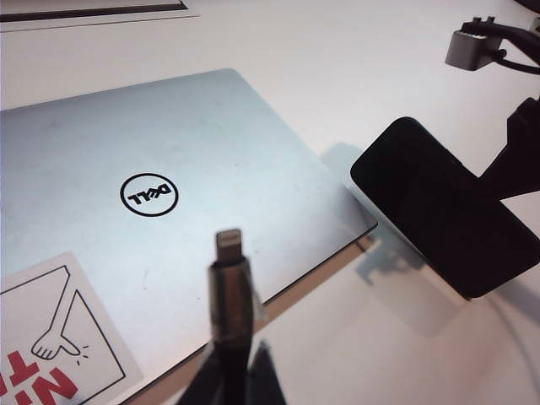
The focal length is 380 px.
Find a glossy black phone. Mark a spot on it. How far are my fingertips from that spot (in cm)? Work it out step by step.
Where the fingertips would meet: pixel (239, 357), depth ≈ 9.5 cm
Glossy black phone: pixel (442, 206), depth ≈ 32.7 cm
Ahead = object depth - fingertip depth = 32.7 - 9.5 = 23.2 cm
Right of the fingertips ≈ 15.0 cm
Down from the fingertips ≈ -3.6 cm
Distance = √(ahead² + right² + down²) = √(23.2² + 15.0² + (-3.6)²) = 27.9 cm
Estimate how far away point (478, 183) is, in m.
0.306
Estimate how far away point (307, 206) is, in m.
0.327
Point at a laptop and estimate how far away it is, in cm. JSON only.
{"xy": [127, 211], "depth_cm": 26.8}
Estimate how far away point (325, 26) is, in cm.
59.2
